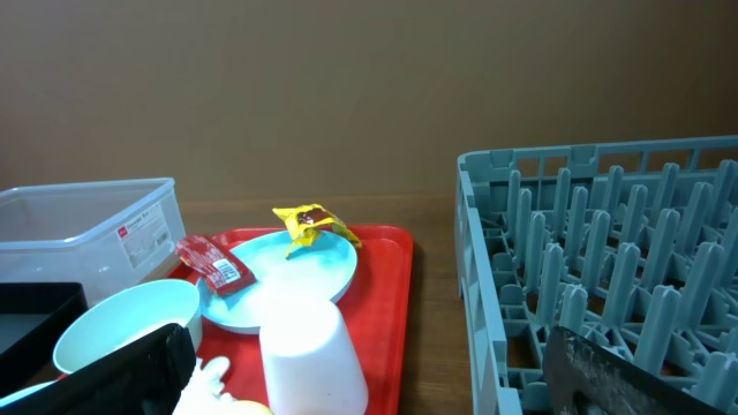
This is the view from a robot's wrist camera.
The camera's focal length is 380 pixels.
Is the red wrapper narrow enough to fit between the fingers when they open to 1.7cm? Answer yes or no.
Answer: No
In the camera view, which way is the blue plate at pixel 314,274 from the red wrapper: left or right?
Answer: Right
